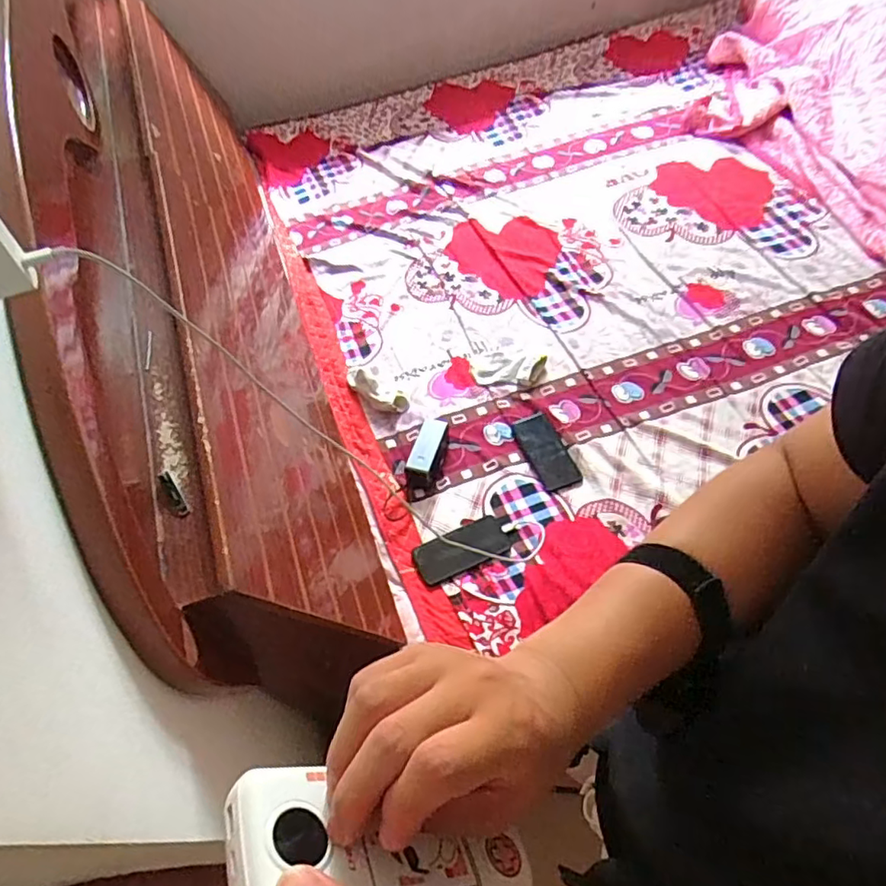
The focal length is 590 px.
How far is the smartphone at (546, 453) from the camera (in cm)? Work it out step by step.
Opposite edges: (526, 418), (566, 490)
Actual size across the line of sight: about 16.0 cm
Size in the image = sqrt((566 - 526)^2 + (490 - 418)^2) = 82 px
Depth = focal length * actual size / size in the image = 590 * 16.0 / 82 = 115.1 cm
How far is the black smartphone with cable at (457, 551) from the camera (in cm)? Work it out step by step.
Opposite edges: (417, 574), (514, 531)
Actual size across the line of sight: about 18.4 cm
Size in the image = sqrt((514 - 417)^2 + (574 - 531)^2) = 106 px
Depth = focal length * actual size / size in the image = 590 * 18.4 / 106 = 102.4 cm
